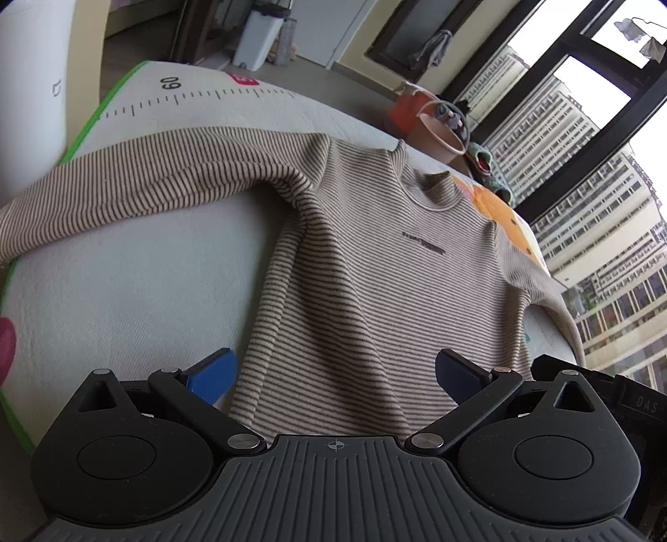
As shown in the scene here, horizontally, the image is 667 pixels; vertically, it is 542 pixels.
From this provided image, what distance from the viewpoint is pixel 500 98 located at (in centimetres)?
151.7

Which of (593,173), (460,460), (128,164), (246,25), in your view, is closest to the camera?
(460,460)

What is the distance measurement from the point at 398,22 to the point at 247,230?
7.510 feet

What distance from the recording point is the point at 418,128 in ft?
4.56

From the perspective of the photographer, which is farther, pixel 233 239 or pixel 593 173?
pixel 593 173

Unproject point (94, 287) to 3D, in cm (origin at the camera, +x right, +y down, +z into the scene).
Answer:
(-14.4, 0.7, 14.8)

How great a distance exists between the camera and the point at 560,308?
347 mm

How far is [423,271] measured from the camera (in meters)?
0.28

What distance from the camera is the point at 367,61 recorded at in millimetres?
1896

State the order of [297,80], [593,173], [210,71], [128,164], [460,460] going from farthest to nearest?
[297,80]
[593,173]
[210,71]
[128,164]
[460,460]

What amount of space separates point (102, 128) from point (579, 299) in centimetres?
130.6

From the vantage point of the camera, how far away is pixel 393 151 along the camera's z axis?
12.37 inches

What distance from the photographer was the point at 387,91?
202.5 centimetres

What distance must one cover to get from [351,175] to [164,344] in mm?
224

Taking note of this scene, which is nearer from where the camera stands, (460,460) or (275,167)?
(460,460)

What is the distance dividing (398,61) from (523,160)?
1.25 m

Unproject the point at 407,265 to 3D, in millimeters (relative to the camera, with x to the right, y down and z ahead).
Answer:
(65, -10, 273)

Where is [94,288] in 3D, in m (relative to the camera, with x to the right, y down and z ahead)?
(-0.144, 0.008, 0.147)

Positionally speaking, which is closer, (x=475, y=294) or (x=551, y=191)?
(x=475, y=294)

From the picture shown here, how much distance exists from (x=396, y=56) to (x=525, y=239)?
205.9 cm

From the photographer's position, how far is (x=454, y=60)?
1.78 m

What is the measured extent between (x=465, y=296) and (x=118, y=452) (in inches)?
11.88

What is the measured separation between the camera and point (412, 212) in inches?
12.44
